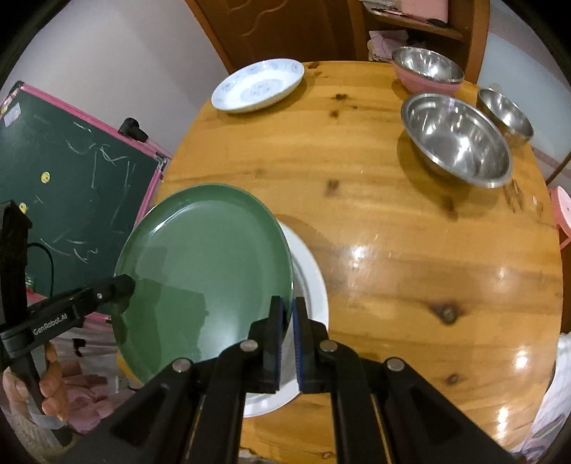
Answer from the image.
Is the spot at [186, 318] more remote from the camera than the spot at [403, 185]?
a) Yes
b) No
b) No

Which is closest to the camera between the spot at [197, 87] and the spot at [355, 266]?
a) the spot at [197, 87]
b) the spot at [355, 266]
b) the spot at [355, 266]

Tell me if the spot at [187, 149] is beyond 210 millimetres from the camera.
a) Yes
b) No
a) Yes

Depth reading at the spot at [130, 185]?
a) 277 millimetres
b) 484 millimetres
b) 484 millimetres

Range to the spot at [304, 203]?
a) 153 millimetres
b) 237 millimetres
b) 237 millimetres

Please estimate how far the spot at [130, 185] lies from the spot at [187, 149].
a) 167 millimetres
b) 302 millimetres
b) 302 millimetres

